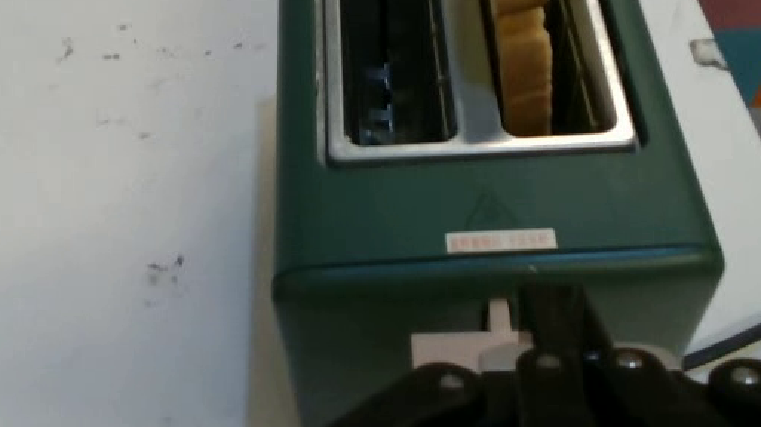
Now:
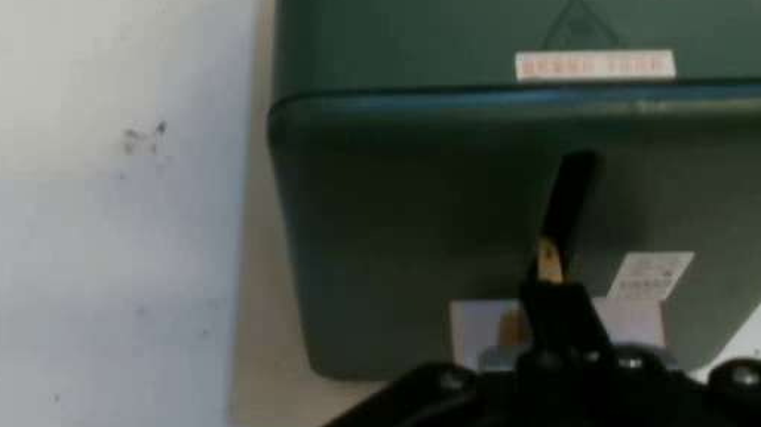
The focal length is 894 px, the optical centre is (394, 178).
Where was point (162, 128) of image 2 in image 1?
[180, 261]
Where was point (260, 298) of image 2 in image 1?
[265, 405]
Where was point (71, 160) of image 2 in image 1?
[105, 292]
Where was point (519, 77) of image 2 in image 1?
[449, 251]
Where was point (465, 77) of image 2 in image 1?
[410, 251]
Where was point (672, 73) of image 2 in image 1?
[554, 245]
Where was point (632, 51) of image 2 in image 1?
[527, 228]
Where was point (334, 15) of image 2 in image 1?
[317, 207]
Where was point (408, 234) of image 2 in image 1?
[378, 360]
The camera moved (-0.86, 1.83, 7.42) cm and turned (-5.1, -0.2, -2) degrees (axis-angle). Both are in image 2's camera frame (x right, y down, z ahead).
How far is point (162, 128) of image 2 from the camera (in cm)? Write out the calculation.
Match in image 1: (180, 261)
Lens distortion: small
Corrected for the turn = (180, 261) rotated by (5.1, 0.2, 2) degrees = (183, 174)
Parallax in y = 174 - 128 = 46 px
Pixels from centre = 174 - 178 = -4 px
Depth = (focal length · move down - pixels from centre · move ahead) / parallax = (894 · 1.83 - (-4) · 7.42) / 46 = (1636.02 - (-29.68)) / 46 = 1665.7 / 46 = 36.2 cm
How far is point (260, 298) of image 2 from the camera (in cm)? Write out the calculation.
Match in image 1: (265, 405)
Lens distortion: small
Corrected for the turn = (265, 405) rotated by (5.1, 0.2, 2) degrees = (264, 317)
Parallax in y = 317 - 298 = 19 px
Pixels from centre = 317 - 178 = 139 px
Depth = (focal length · move down - pixels from centre · move ahead) / parallax = (894 · 1.83 - 139 · 7.42) / 19 = (1636.02 - 1031.38) / 19 = 604.64 / 19 = 31.8 cm
